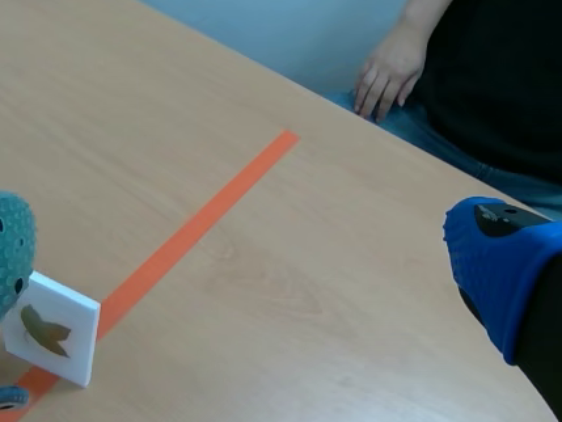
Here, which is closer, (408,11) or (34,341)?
(34,341)

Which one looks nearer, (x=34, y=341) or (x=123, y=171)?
(x=34, y=341)

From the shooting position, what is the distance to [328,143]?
58.4 cm

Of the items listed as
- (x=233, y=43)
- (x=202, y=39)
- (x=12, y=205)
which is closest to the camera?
(x=12, y=205)

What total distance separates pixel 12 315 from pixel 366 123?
450 millimetres

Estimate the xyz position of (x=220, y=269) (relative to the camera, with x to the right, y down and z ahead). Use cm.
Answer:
(-5.0, 4.8, 43.0)

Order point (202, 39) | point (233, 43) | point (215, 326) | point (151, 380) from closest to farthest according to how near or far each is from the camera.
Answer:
point (151, 380) < point (215, 326) < point (202, 39) < point (233, 43)

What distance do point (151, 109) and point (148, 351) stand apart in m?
0.279

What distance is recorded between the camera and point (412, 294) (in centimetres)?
46.4

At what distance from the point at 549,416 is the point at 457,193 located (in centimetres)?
25.4

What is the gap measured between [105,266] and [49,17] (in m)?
0.379

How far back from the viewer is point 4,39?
0.569 m

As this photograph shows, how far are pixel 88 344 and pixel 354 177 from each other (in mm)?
334

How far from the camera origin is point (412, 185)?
57.0 centimetres

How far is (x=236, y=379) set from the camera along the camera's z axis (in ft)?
1.211

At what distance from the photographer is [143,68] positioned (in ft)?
1.947

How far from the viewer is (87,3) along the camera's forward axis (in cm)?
66.1

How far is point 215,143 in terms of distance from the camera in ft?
1.756

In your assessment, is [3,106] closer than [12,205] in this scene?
No

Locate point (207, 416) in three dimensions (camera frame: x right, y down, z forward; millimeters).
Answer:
(-49, 138, 346)

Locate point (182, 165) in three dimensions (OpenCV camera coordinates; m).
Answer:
(-0.096, -0.044, 0.502)

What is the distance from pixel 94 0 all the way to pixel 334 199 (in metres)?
0.425

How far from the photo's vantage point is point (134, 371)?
354 millimetres
